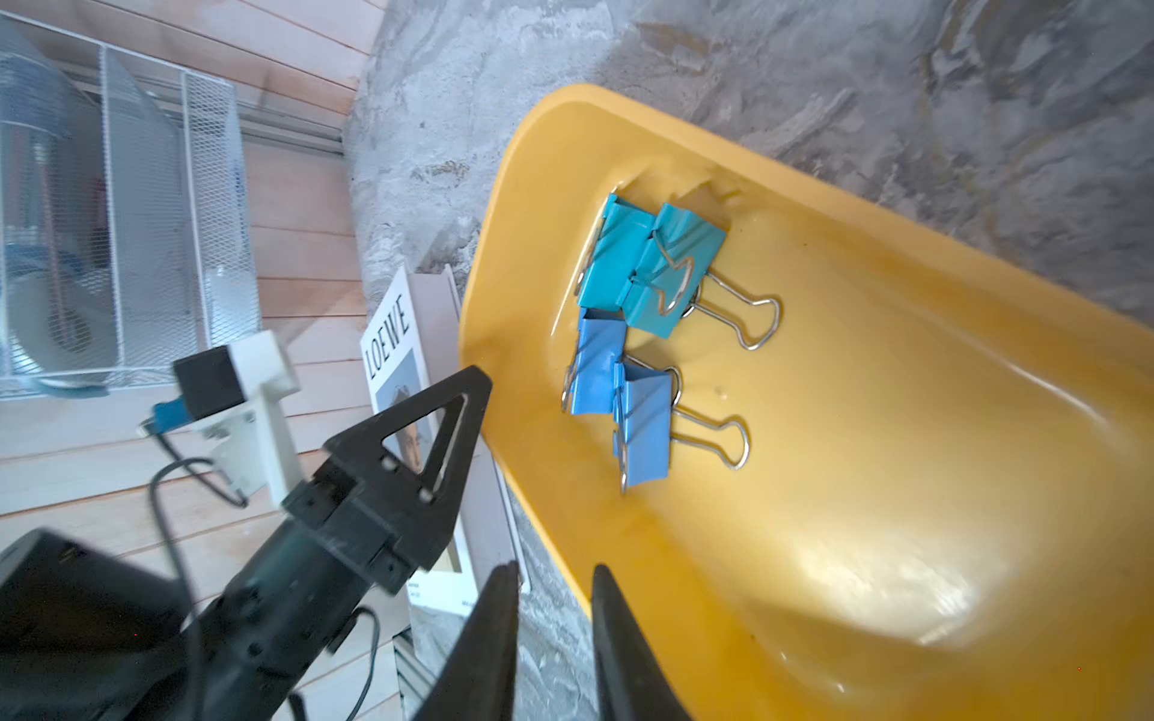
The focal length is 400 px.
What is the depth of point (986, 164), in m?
0.12
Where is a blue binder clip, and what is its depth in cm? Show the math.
Pixel: (586, 392)
Edges: (584, 413), (603, 311)
Size in pixels = sqrt((603 - 584)**2 + (413 - 311)**2) = 104 px
Actual size ~ 5.3 cm
Depth = focal length * actual size / size in pixels = 400 * 5.3 / 104 = 20.4 cm
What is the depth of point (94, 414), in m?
0.46
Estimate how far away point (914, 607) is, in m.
0.14
